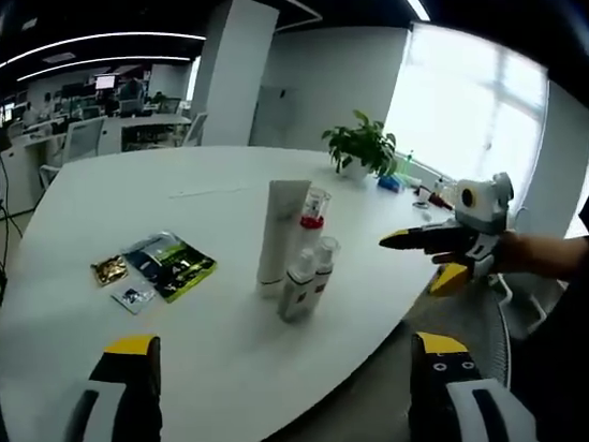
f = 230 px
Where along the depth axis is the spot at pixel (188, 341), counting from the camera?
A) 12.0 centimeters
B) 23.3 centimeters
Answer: B) 23.3 centimeters
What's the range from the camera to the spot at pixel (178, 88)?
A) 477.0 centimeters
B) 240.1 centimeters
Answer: A) 477.0 centimeters
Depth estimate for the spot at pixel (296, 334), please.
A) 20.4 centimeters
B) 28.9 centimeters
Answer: B) 28.9 centimeters
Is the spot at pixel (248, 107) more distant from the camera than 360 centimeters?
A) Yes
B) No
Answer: B) No
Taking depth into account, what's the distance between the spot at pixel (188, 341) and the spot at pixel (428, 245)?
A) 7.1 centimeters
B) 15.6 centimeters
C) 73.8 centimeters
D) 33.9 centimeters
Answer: D) 33.9 centimeters
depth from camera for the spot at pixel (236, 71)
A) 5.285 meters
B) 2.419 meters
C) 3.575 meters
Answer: B) 2.419 meters
